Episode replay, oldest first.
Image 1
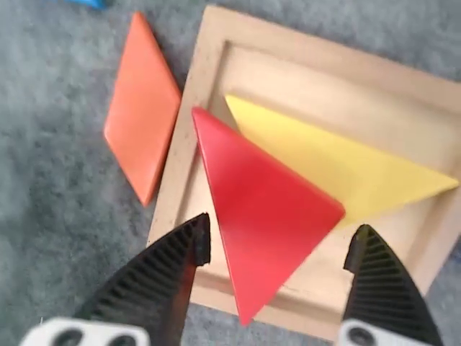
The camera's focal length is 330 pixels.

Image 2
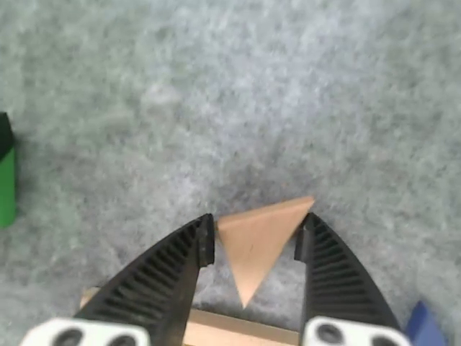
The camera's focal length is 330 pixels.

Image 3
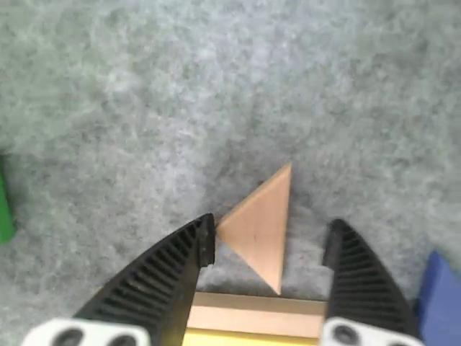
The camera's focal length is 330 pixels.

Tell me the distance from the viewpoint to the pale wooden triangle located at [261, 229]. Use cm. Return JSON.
{"answer_cm": 11.5}
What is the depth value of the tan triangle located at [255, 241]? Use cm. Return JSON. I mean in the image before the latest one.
{"answer_cm": 11.6}
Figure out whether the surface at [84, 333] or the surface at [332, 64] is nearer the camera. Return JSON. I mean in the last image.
{"answer": "surface at [84, 333]"}
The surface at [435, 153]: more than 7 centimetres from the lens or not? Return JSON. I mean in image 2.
{"answer": true}
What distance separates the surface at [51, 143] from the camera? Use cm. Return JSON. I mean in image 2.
{"answer_cm": 12.1}
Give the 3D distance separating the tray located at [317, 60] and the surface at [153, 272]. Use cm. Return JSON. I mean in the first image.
{"answer_cm": 9.1}
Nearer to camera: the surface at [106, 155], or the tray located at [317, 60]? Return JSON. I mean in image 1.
{"answer": "tray located at [317, 60]"}
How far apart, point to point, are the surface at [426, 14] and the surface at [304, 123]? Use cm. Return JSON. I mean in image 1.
{"answer_cm": 6.0}
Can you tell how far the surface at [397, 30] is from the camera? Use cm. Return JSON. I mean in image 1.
{"answer_cm": 12.3}
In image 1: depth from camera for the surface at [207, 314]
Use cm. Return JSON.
{"answer_cm": 16.6}
